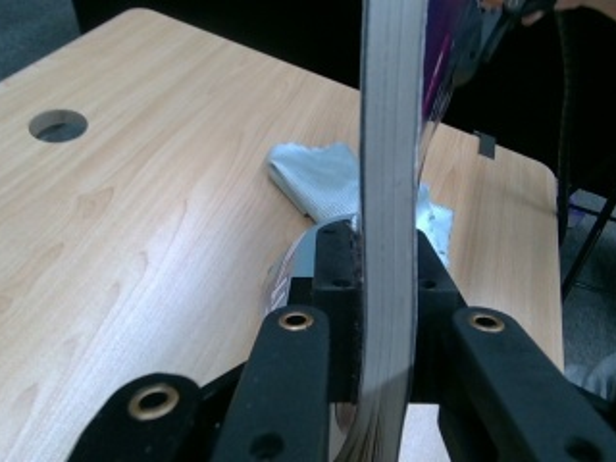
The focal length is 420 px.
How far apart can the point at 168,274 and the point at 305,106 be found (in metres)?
0.273

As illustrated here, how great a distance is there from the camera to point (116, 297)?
1.033 ft

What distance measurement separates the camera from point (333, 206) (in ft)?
1.270

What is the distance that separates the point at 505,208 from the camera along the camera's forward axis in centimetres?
45.6

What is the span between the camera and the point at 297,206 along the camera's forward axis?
15.70 inches

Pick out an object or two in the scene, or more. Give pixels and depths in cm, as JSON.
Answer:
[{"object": "paper block", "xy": [389, 193], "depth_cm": 7.0}]

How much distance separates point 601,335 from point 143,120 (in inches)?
49.74

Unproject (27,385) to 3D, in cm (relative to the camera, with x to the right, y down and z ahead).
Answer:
(-17.7, 9.8, 26.8)

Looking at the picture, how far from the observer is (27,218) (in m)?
0.342

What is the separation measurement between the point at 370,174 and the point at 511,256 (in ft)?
1.299

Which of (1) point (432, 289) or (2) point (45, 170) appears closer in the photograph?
(1) point (432, 289)

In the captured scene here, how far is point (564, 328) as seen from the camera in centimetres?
110.8

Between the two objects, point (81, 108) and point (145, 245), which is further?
point (81, 108)

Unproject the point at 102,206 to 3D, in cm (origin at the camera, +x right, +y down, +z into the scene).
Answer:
(-17.5, -2.1, 36.2)

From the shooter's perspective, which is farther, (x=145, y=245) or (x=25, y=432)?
(x=145, y=245)

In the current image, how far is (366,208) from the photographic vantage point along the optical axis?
70mm

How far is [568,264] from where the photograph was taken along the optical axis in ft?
4.070
